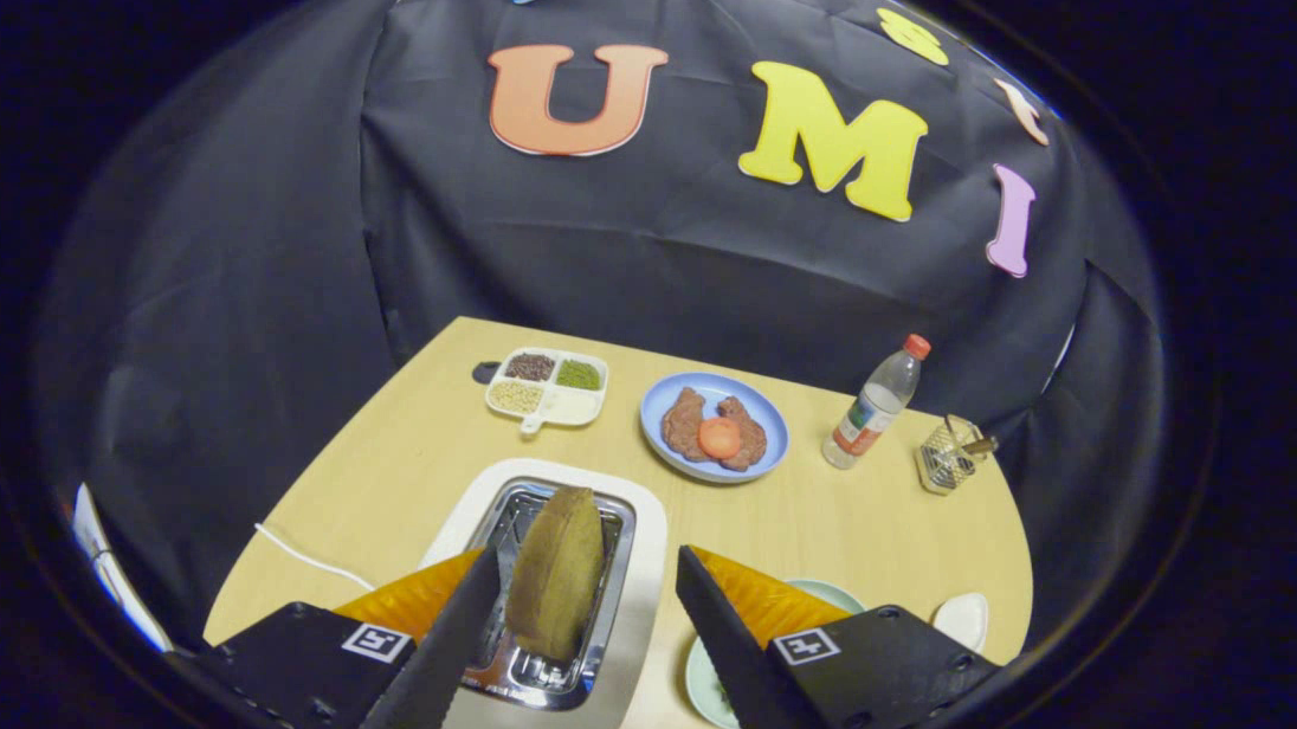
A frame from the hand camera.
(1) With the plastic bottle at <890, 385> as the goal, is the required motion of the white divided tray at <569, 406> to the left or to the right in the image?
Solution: Right.
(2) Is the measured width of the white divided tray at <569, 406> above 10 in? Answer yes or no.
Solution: No.
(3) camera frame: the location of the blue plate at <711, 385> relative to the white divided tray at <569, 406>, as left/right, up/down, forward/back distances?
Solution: 8.2 in right; 1.3 in up; 2.6 in forward.
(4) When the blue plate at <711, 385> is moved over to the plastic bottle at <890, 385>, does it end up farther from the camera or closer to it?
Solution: Closer.
